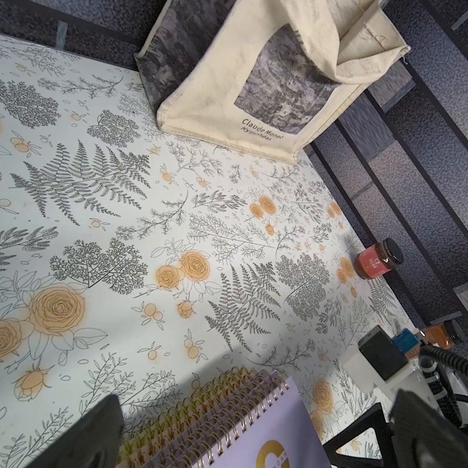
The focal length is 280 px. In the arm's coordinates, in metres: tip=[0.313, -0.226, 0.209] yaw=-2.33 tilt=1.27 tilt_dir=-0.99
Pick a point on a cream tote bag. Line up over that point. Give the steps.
Cream tote bag: pixel (253, 71)
Where the gripper would land: (107, 462)
Error right in the picture ≈ 0.029 m
Error up in the picture ≈ 0.446 m
Picture right, in the arm's axes = (cos(yaw), sin(yaw)) = (cos(-2.33), sin(-2.33)) = (-0.688, -0.725)
Picture up, in the arm's axes = (-sin(yaw), cos(yaw)) = (0.725, -0.688)
Move = error right × picture right + error up × picture up = 0.029 × (-0.688, -0.725) + 0.446 × (0.725, -0.688) = (0.303, -0.328) m
Goal = tip + move = (0.313, -0.226) + (0.303, -0.328) = (0.616, -0.554) m
Length of the move = √(0.303² + (-0.328)²) = 0.447 m
Lined up before moving (within 0.02 m)? 0.447 ≥ 0.02, so no
